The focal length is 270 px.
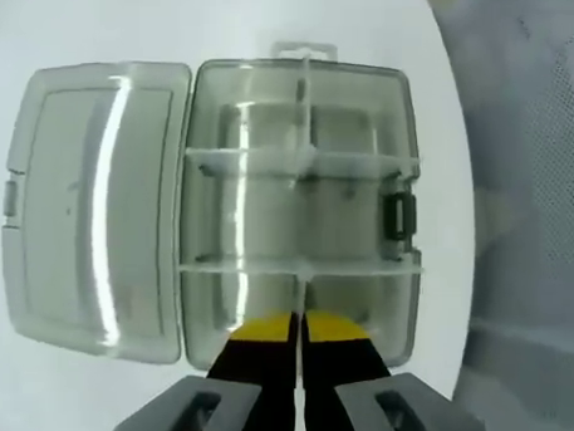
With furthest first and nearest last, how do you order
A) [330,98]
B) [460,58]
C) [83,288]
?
[460,58], [330,98], [83,288]

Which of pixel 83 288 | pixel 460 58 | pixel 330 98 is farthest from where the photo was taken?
pixel 460 58

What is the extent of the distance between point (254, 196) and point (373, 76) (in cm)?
10.1

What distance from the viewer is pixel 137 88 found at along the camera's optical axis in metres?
0.12

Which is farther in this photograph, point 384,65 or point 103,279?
point 384,65

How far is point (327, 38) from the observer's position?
174 millimetres

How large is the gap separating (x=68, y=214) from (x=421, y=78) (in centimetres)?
26.4

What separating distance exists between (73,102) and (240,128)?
0.371 feet

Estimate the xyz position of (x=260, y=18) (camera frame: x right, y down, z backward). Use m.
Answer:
(-0.023, -0.160, -0.173)

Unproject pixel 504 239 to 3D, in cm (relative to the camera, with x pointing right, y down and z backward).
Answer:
(18.4, 2.4, -17.1)

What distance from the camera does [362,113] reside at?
0.539ft

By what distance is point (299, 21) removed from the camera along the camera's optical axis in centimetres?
17.4

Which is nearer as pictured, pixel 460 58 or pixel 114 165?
pixel 114 165

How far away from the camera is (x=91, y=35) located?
0.553 feet

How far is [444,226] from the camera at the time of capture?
0.17 metres

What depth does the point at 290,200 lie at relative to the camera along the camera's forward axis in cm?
16.6

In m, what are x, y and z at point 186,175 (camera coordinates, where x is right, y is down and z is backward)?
(-0.048, -0.019, -0.120)

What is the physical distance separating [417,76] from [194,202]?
0.628 ft

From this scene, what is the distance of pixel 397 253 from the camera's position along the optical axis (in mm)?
137

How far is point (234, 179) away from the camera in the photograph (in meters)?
0.17

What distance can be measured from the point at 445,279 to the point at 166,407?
190mm

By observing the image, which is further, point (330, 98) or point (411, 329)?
point (330, 98)

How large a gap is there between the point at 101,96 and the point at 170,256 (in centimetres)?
10.3
